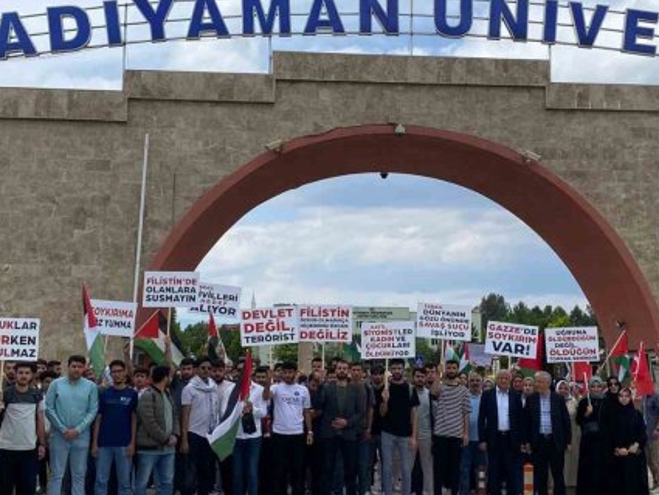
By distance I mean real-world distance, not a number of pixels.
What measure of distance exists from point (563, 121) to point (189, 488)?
1376 cm

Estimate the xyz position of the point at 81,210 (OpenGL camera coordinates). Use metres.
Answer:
(-5.24, 0.79, -22.51)

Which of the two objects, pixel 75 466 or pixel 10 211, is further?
pixel 10 211

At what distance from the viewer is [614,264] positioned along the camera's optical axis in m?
23.3

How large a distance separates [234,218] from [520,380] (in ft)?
40.8

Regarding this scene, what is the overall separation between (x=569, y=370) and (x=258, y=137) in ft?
27.2

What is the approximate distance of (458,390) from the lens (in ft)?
44.6

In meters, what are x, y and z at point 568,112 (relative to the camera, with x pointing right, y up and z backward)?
(5.35, 3.03, -23.17)

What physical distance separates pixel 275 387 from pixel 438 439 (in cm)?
224

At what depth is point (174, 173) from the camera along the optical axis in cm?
2269

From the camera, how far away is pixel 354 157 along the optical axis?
24197 mm

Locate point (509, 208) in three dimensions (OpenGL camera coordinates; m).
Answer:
(4.45, 0.96, -25.65)

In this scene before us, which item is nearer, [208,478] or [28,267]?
[208,478]

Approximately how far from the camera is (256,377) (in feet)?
45.7

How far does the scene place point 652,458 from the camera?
1529 cm

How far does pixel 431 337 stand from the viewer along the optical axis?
671 inches

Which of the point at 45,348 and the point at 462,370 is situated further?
the point at 45,348

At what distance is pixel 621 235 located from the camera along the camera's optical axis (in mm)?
22918

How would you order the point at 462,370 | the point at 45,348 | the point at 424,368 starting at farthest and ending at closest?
1. the point at 45,348
2. the point at 462,370
3. the point at 424,368

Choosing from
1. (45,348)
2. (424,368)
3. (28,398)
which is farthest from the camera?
(45,348)

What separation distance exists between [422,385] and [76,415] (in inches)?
179

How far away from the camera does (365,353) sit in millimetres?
16090

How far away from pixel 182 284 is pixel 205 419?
15.3 feet
